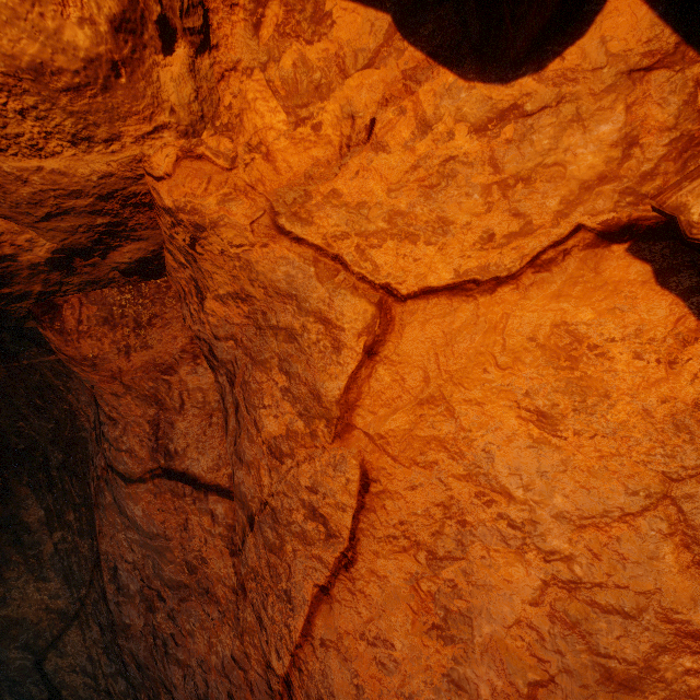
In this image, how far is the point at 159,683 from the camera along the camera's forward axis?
7.20ft

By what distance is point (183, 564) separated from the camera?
196 cm

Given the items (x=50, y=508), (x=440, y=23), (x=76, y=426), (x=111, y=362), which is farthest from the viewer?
(x=50, y=508)

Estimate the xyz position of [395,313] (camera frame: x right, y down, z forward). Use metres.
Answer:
(0.17, -0.14, 1.32)

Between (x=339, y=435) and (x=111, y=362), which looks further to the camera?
(x=111, y=362)

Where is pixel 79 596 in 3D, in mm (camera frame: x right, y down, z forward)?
(-2116, 1928, 2736)

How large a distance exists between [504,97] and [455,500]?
4.75 feet

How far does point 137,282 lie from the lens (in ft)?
6.51

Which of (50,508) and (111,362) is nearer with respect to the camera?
(111,362)

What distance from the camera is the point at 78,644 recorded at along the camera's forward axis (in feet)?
9.08

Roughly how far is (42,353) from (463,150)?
2923 mm

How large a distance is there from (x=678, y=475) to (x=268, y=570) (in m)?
1.58

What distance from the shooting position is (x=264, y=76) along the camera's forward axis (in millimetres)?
1386

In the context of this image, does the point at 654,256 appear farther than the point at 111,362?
No

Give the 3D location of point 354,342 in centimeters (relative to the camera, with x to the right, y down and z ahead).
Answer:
(2, -3, 136)

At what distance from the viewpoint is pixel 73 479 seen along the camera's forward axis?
2.68 metres

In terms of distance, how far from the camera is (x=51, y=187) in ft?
4.20

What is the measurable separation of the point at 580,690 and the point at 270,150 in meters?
2.21

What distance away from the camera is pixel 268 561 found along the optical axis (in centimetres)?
159

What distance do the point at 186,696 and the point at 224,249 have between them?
249cm

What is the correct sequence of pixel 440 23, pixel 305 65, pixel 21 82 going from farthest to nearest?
pixel 305 65 → pixel 440 23 → pixel 21 82

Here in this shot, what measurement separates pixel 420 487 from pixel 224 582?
1.26 m

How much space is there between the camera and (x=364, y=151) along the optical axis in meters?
1.44
